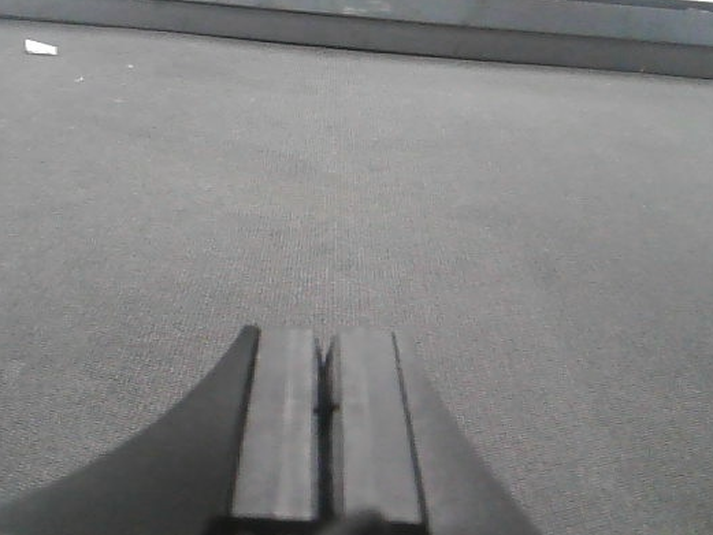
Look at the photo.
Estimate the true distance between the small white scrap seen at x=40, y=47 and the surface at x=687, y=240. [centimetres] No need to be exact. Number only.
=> 68
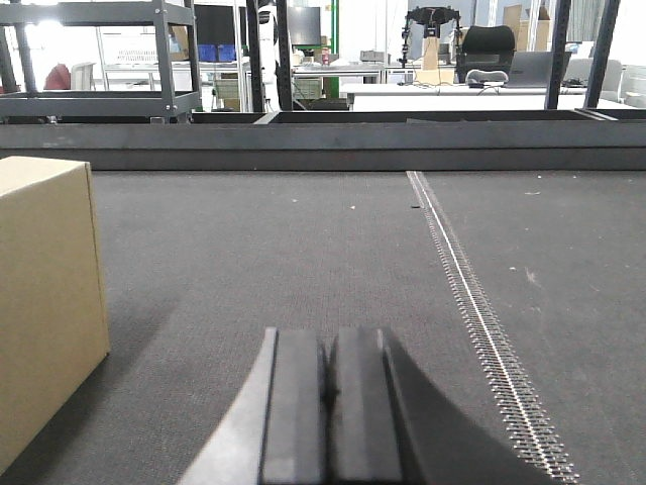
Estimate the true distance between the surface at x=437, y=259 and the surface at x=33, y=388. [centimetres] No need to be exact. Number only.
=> 40
